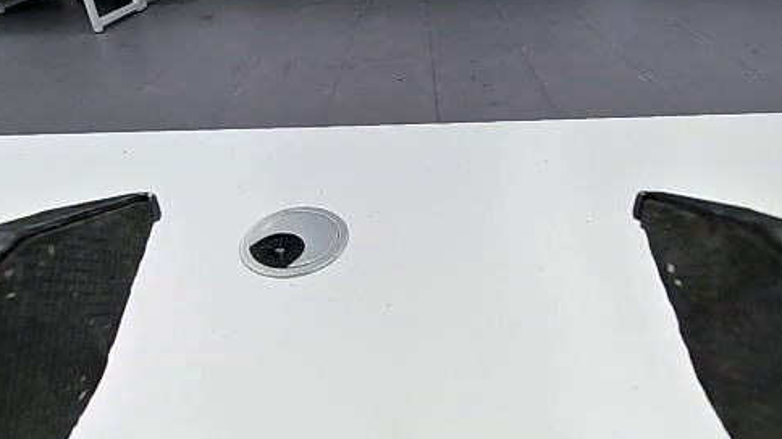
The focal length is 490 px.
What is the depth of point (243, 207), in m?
0.31
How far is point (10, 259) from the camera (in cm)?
6.4
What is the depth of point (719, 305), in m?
0.07
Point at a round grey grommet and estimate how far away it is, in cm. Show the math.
Position in the image: (294, 239)
Edge pixels: (240, 254), (346, 230)
Size in pixels = √((346 − 240)² + (254 − 230)²) = 109 px
Actual size ≈ 5.9 cm
Depth = focal length × actual size ÷ size in pixels = 490 × 5.9 ÷ 109 = 26.5 cm
